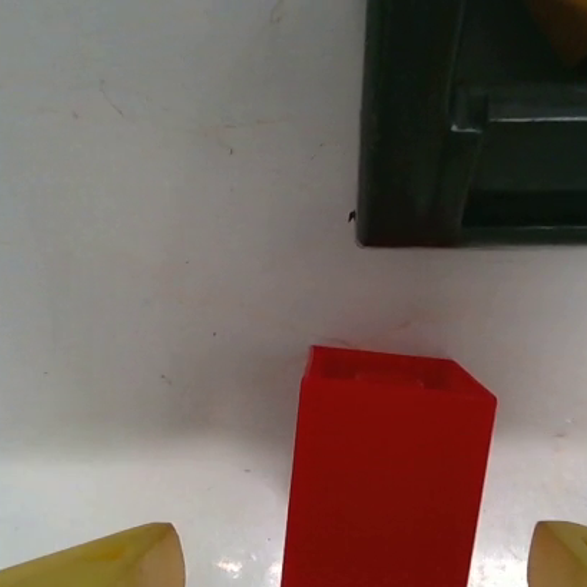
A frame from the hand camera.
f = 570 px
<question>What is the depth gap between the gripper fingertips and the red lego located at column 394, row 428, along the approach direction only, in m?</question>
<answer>0.007 meters.</answer>
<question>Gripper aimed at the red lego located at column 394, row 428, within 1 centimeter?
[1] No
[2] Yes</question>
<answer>[1]</answer>
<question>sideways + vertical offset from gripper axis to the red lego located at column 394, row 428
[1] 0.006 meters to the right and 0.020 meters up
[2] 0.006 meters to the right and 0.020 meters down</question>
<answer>[1]</answer>
